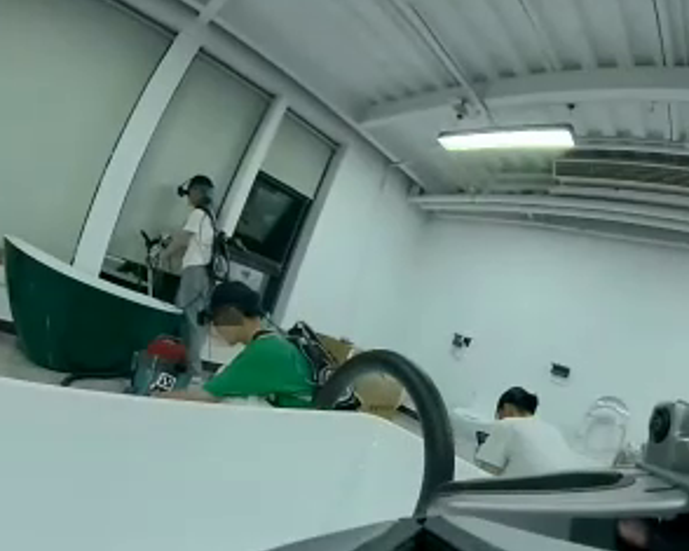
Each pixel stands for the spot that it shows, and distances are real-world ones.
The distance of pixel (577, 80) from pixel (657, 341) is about 229 cm.
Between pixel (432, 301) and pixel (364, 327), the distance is 90 cm.
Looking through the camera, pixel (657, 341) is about 236 cm away.
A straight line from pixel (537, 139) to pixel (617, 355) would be 204 cm long.
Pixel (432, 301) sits 426 cm from the camera.
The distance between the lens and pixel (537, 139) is 243 cm.
